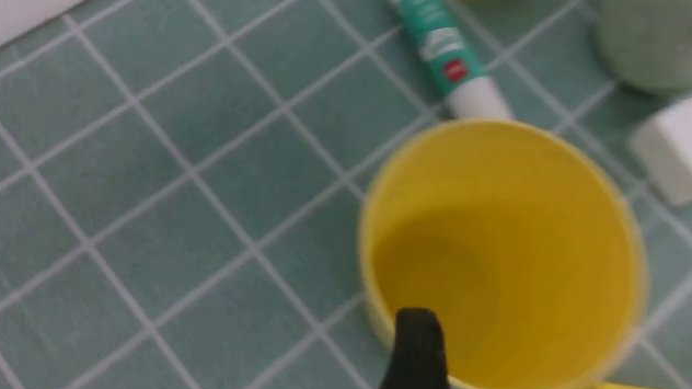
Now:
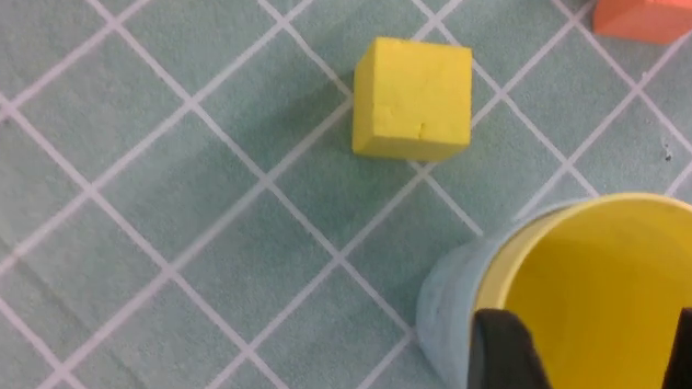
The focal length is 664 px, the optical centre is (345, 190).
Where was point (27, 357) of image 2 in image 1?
out of view
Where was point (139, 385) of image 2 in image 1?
out of view
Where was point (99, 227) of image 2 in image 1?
out of view
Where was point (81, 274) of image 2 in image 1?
out of view
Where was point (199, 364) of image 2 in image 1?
out of view
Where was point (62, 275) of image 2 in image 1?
out of view
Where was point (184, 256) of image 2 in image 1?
out of view
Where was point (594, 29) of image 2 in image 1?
out of view
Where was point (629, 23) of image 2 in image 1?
out of view
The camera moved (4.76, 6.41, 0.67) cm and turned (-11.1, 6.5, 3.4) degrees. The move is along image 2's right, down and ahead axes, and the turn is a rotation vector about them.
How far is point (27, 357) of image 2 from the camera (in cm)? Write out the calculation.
Same point in image 1: out of view, so can't triangulate
Depth by eye ≈ 24.0 cm
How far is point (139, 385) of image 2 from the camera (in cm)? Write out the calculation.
Same point in image 1: out of view, so can't triangulate
Depth by eye ≈ 24.5 cm
